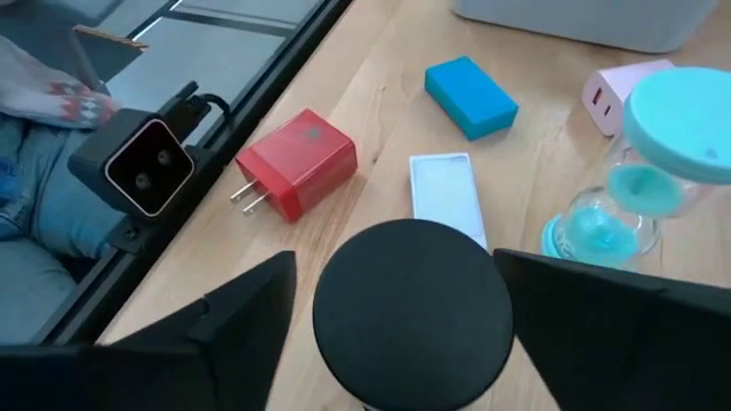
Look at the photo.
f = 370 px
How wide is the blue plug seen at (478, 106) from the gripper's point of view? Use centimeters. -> 3.8 cm.
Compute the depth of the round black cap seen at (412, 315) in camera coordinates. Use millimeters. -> 79 mm.
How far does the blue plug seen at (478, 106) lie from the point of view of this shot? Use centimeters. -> 23.9 cm.
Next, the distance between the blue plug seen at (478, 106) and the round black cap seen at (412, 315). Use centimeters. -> 19.3 cm.
